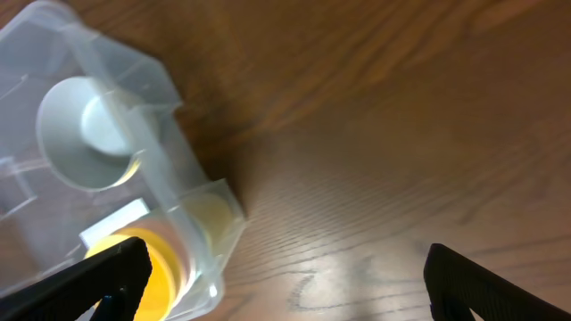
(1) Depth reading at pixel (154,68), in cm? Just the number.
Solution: 34.4
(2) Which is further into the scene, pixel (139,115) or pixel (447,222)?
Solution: pixel (447,222)
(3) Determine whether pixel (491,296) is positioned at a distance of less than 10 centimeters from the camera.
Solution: yes
